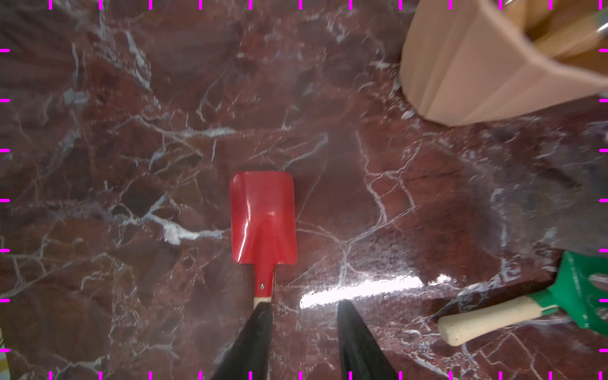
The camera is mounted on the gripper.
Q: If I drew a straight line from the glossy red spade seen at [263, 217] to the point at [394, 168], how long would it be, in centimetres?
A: 14.3 centimeters
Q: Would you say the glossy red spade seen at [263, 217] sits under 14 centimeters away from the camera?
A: no
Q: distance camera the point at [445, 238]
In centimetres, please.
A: 21.9 centimeters
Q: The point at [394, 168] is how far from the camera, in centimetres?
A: 22.1 centimeters
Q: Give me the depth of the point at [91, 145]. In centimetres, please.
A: 23.9 centimeters
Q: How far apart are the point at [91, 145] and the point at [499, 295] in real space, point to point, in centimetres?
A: 46.3 centimeters
